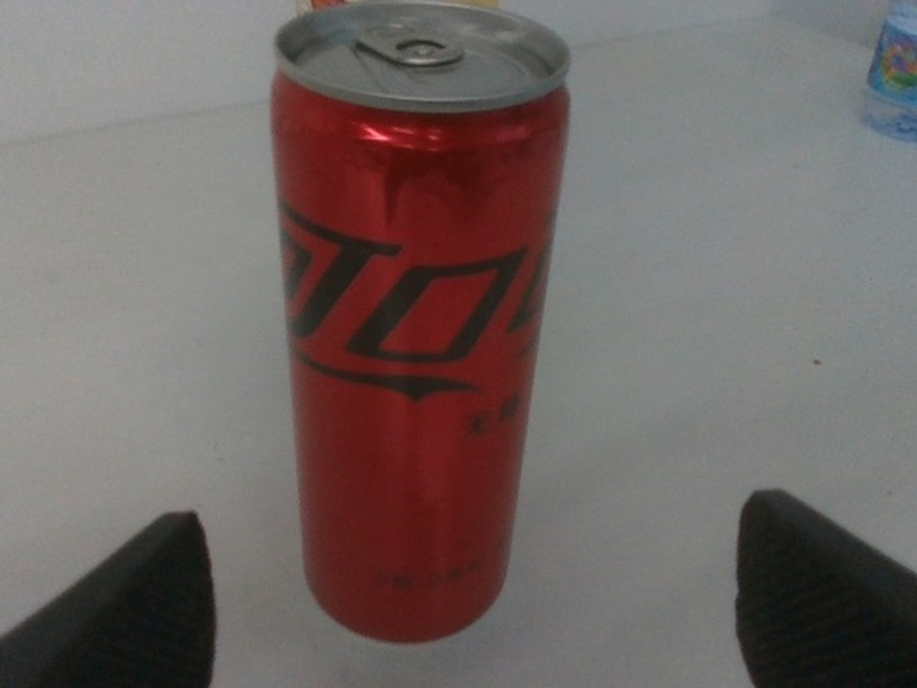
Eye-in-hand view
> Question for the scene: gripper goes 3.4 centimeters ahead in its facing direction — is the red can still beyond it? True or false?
true
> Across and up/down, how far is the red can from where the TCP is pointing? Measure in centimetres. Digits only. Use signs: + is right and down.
-1.0, -1.8
